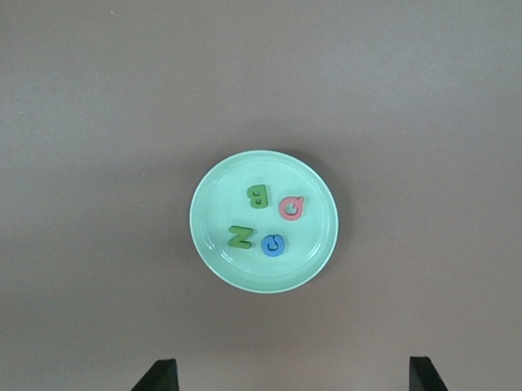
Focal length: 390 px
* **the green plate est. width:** 0.197 m
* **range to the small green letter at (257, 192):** 0.532 m
